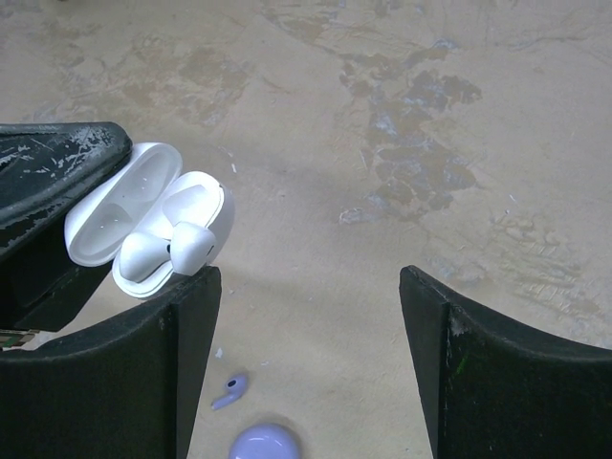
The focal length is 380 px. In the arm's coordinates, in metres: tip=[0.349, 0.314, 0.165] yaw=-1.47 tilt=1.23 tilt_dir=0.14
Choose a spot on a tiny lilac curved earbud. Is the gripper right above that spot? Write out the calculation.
Tiny lilac curved earbud: at (236, 384)
Where the gripper would land: (334, 318)
Offset right in the image: about -0.072 m
Offset up in the image: about -0.047 m
Image right, in the arm's axes = (cos(yaw), sin(yaw)) = (cos(-1.47), sin(-1.47)) = (0.101, -0.995)
Image up, in the arm's axes = (-sin(yaw), cos(yaw)) = (0.995, 0.101)
Move = offset right * image right + offset up * image up = -0.072 * (0.101, -0.995) + (-0.047) * (0.995, 0.101) = (-0.054, 0.067) m
Target = tip + move = (0.349, 0.314) + (-0.054, 0.067) = (0.295, 0.381) m
Length of the move = sqrt((-0.054)^2 + 0.067^2) = 0.086 m
Lined up (within 0.02 m)? 0.086 >= 0.02, so no
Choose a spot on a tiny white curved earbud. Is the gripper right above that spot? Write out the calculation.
Tiny white curved earbud: at (145, 251)
Where the gripper would land: (334, 318)
Offset right in the image: about -0.048 m
Offset up in the image: about 0.000 m
Image right, in the arm's axes = (cos(yaw), sin(yaw)) = (cos(-1.47), sin(-1.47)) = (0.101, -0.995)
Image up, in the arm's axes = (-sin(yaw), cos(yaw)) = (0.995, 0.101)
Move = offset right * image right + offset up * image up = -0.048 * (0.101, -0.995) + 0.000 * (0.995, 0.101) = (-0.005, 0.048) m
Target = tip + move = (0.349, 0.314) + (-0.005, 0.048) = (0.344, 0.362) m
Length of the move = sqrt((-0.005)^2 + 0.048^2) = 0.048 m
Lined up (within 0.02 m)? 0.048 >= 0.02, so no
